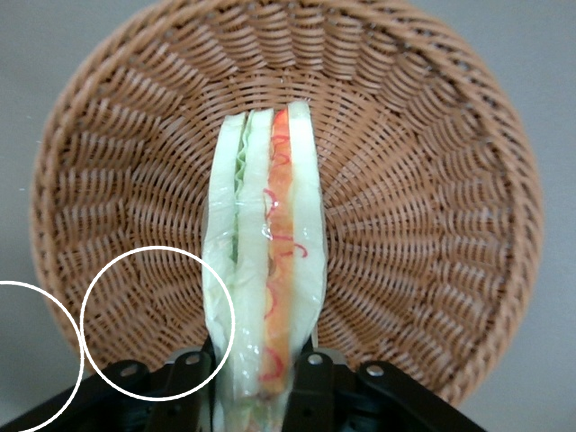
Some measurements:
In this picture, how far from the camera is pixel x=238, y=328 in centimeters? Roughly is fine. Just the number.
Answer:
13
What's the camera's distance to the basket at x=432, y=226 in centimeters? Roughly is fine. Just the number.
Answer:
24
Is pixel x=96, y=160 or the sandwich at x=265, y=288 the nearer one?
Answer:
sandwich at x=265, y=288
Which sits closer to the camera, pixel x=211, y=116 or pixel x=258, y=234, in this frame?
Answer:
pixel x=258, y=234
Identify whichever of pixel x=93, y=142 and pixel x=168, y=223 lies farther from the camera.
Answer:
pixel x=168, y=223
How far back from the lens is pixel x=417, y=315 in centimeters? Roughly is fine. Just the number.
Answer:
25
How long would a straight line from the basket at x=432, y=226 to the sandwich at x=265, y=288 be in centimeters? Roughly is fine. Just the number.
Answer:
15
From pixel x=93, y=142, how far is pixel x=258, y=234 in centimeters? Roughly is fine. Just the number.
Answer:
13
